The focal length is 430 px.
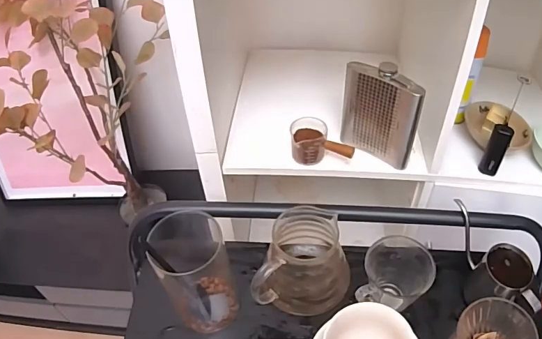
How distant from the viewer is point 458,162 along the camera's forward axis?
690 millimetres

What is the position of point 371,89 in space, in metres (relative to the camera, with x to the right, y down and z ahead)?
(0.148, -0.123, 0.626)

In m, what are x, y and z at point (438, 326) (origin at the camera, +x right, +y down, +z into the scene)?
(0.224, 0.202, 0.509)

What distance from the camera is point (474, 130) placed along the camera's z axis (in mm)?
700

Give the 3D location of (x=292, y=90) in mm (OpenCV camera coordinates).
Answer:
(43, -166, 881)

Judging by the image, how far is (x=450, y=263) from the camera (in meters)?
0.57

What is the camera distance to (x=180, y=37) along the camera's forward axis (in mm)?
530

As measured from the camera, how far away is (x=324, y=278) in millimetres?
530

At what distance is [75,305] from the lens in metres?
1.16

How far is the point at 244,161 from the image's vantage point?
0.72m

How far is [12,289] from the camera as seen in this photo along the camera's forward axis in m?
1.13

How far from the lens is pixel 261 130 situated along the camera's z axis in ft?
2.55
